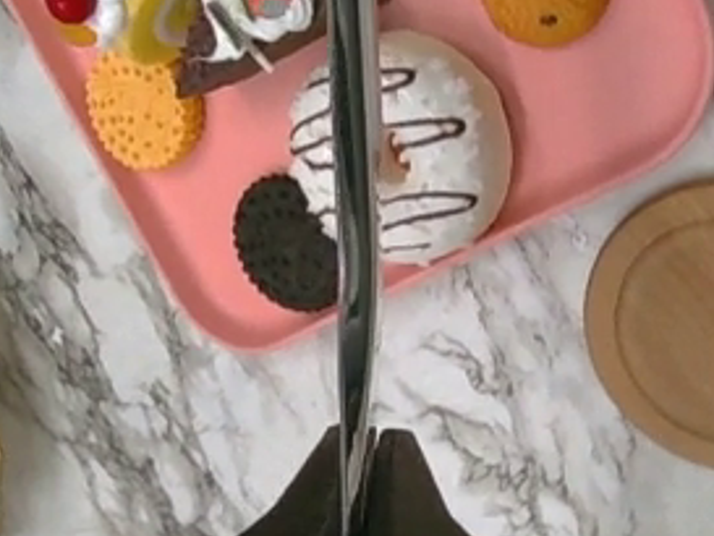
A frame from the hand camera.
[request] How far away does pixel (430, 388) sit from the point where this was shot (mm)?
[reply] 357 mm
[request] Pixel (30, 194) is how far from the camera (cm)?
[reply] 43.7 cm
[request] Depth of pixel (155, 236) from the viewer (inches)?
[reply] 15.4 in
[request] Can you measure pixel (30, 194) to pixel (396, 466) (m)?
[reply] 0.347 m
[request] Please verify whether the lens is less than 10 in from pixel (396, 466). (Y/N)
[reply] Y
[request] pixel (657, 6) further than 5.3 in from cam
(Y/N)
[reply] Y
